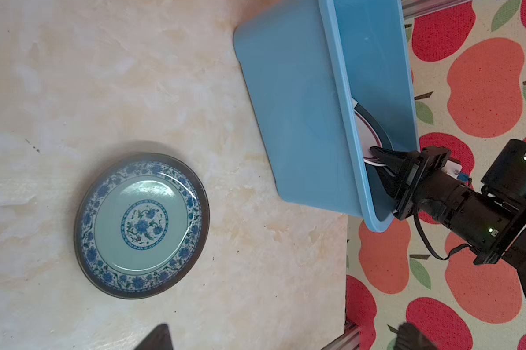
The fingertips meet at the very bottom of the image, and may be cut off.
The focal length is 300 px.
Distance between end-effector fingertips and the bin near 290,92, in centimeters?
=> 34.4 cm
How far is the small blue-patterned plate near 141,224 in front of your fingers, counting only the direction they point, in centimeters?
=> 21.8 cm
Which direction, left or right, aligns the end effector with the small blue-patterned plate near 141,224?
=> left
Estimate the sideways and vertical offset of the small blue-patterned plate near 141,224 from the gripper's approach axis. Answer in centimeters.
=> left 16.3 cm, down 11.9 cm
